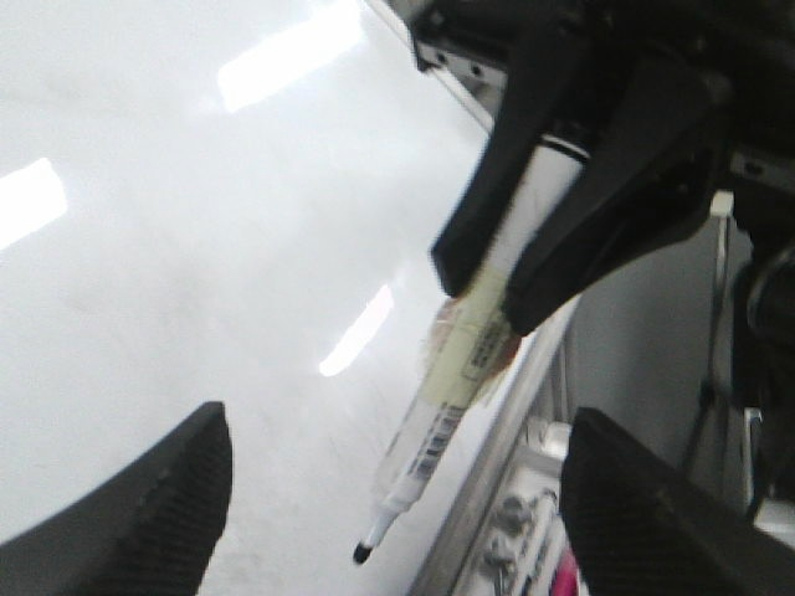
Input: How far to the left or right of where the gripper is pointing is the marker near (473,335)? Answer in mm. Just the number. Positive means right.
Output: 22
Input: How much farther forward along the gripper's pointing direction is the marker near (473,335) than the fingertips? Answer in mm. Just the number.
Output: 53
